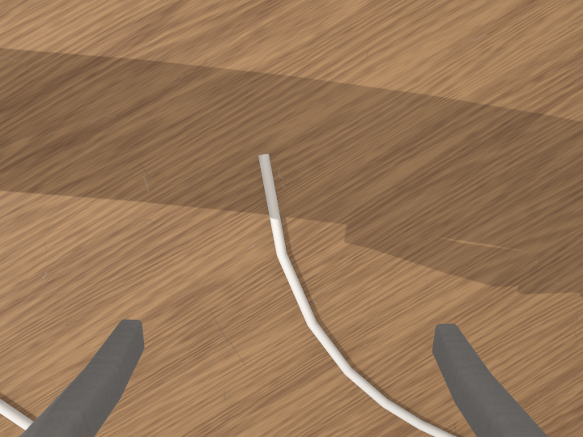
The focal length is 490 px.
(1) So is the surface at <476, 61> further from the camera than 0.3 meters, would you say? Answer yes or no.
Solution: no
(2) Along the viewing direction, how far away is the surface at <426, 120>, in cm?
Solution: That's 23.4 centimeters.
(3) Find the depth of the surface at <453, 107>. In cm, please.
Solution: Maybe 23.4 centimeters.
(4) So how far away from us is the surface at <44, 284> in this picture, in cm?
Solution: It's roughly 22.4 centimeters from the lens.
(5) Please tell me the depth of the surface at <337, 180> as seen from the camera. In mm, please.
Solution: Its depth is about 233 millimeters.
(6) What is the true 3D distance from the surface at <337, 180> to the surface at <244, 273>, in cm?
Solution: 6.2 centimeters
